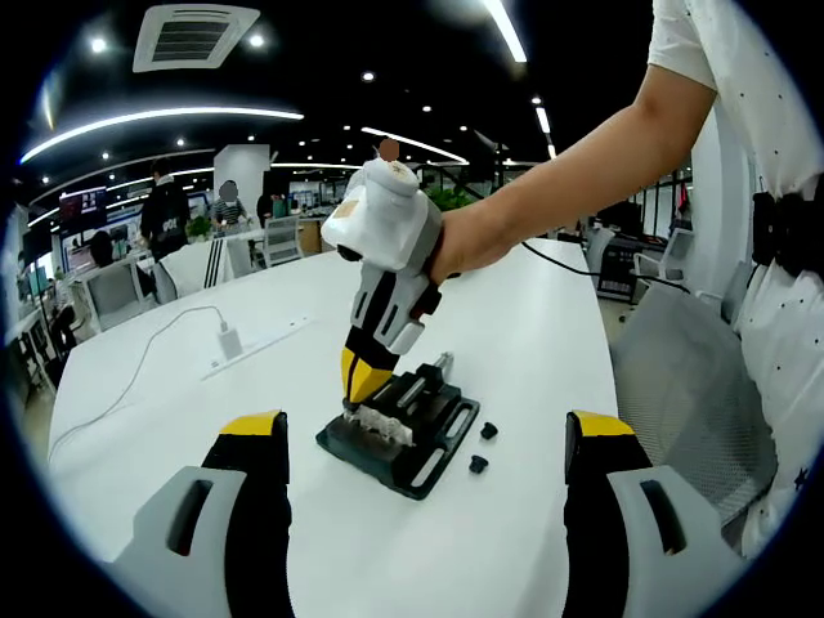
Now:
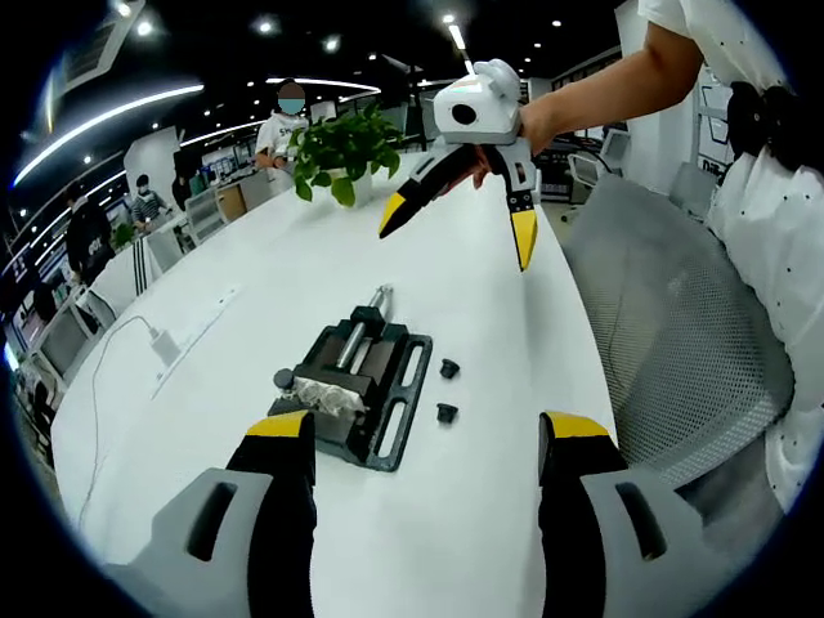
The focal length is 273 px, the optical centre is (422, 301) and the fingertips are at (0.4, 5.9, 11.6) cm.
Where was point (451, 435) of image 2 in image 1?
[480, 482]
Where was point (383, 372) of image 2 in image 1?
[433, 420]
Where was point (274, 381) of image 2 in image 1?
[343, 403]
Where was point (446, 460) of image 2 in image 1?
[469, 501]
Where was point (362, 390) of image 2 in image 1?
[414, 429]
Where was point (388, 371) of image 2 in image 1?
[437, 421]
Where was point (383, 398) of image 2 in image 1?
[428, 440]
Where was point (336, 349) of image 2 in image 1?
[398, 393]
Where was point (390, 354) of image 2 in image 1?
[442, 408]
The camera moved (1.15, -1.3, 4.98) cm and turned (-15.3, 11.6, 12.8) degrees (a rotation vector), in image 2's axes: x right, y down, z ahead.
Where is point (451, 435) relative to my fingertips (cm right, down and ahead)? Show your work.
Match in image 1: (480, 482)
Lens distortion: too large to triangulate
Depth by eye ~ 20.6 cm
Right of the camera ~ 2.4 cm
Down from the camera ~ 11.1 cm
Offset = (right, down, depth) - fingertips = (2.4, 11.1, 20.6) - (0.4, 5.9, 11.6) = (2.0, 5.2, 9.0) cm
Between the fingers? no
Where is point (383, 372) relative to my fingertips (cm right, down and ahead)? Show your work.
Match in image 1: (433, 420)
Lens distortion: too large to triangulate
Depth by eye ~ 23.6 cm
Right of the camera ~ -3.5 cm
Down from the camera ~ 6.3 cm
Offset = (right, down, depth) - fingertips = (-3.5, 6.3, 23.6) - (0.4, 5.9, 11.6) = (-3.9, 0.4, 12.0) cm
Between the fingers? no
